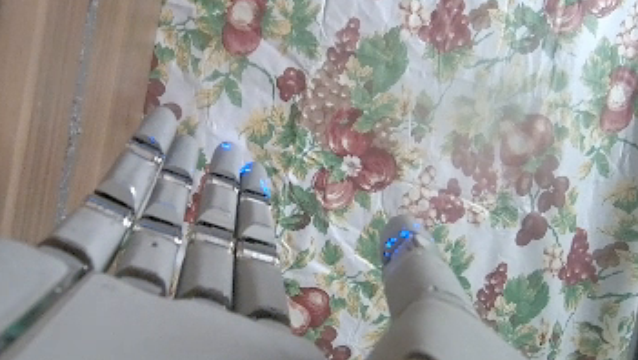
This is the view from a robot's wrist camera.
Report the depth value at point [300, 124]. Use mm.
592 millimeters
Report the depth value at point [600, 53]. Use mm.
696 millimeters
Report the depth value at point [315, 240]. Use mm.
605 millimeters
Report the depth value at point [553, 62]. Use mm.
677 millimeters
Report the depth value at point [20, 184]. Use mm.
215 millimeters
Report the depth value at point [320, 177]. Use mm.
603 millimeters
